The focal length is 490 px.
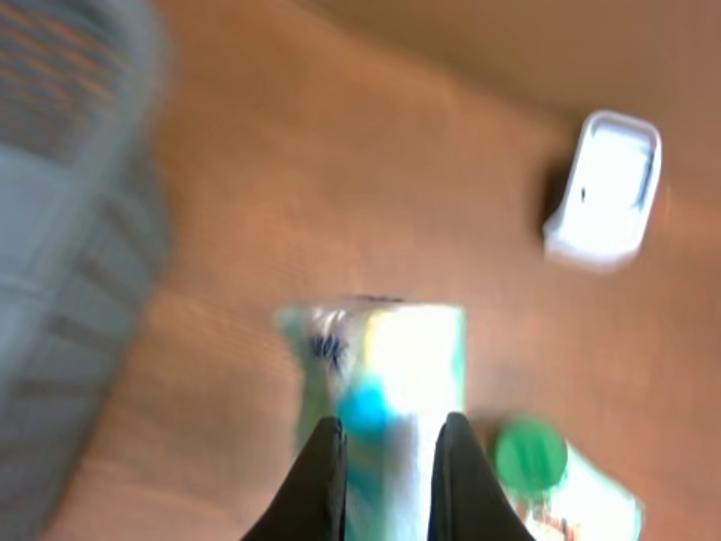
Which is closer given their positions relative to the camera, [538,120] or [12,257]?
[12,257]

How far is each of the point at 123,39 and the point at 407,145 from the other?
0.38 meters

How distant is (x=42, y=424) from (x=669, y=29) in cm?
60.7

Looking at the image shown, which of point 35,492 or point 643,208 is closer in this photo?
point 35,492

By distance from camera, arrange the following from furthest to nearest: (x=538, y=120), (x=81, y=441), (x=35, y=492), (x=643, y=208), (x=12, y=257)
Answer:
1. (x=538, y=120)
2. (x=643, y=208)
3. (x=12, y=257)
4. (x=81, y=441)
5. (x=35, y=492)

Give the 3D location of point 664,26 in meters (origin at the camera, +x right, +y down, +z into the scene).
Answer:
(0.286, -0.230, 0.454)

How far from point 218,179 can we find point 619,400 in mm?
495

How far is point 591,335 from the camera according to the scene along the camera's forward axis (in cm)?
54.2

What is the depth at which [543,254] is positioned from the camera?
0.56 meters

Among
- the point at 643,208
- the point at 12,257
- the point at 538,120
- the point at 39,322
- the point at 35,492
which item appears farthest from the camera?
the point at 538,120

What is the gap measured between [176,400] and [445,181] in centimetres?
37.0

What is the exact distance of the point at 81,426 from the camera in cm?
39.5

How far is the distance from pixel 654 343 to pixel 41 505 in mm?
616

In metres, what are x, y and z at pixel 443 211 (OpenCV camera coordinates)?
(0.095, -0.067, 0.556)

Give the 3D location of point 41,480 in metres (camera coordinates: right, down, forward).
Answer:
(-0.230, 0.151, 0.348)

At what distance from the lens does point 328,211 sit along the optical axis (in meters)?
0.53

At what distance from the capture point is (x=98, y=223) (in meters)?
0.27

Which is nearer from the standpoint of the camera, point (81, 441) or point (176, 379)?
point (81, 441)

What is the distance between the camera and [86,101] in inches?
13.64

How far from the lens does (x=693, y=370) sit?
0.55 m

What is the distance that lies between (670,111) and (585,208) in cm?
15.8

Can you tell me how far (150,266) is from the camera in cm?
41.8

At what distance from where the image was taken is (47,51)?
308 mm
